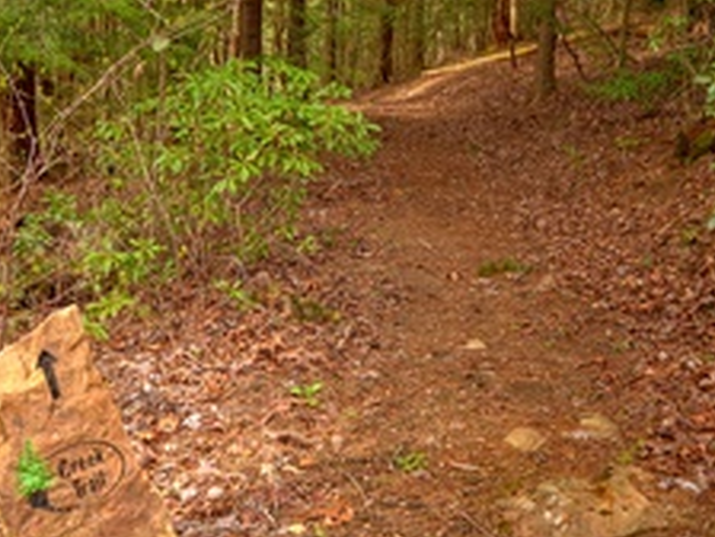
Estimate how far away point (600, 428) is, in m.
4.898
